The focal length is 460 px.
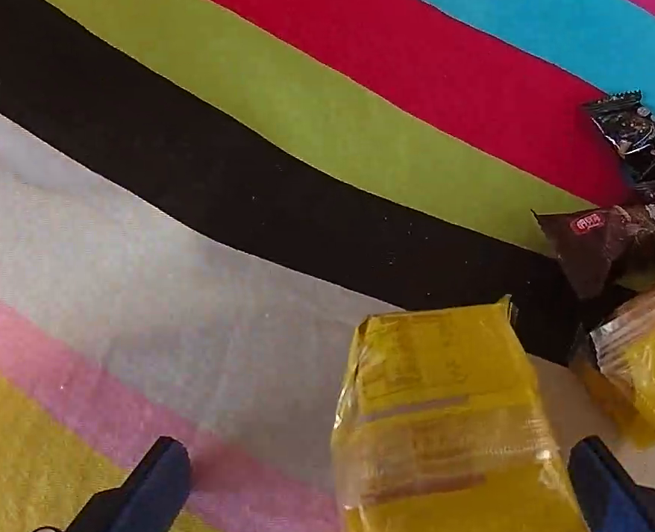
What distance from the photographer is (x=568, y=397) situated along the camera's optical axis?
0.390 feet

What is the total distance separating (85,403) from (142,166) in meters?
0.08

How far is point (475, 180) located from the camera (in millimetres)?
175

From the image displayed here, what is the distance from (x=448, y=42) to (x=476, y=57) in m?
0.01

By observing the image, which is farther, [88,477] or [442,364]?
[88,477]

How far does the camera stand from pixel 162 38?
6.18 inches

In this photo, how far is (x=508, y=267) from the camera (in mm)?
153

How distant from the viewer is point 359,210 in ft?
0.55

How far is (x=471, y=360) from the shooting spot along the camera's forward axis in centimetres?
8.9

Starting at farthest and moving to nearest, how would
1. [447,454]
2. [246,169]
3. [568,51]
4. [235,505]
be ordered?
[568,51], [246,169], [235,505], [447,454]

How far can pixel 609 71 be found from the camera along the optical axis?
186mm

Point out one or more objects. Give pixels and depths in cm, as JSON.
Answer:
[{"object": "yellow snack packet", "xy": [451, 445], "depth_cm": 7.8}]

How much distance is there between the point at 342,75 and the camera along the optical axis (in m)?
0.18

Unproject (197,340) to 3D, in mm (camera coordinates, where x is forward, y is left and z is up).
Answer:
(139, 41, -22)

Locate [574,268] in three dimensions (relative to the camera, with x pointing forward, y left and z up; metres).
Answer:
(0.140, -0.083, 0.001)

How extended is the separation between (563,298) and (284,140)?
0.390 ft

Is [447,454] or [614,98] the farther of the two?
[614,98]

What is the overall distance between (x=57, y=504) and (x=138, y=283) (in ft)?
0.26
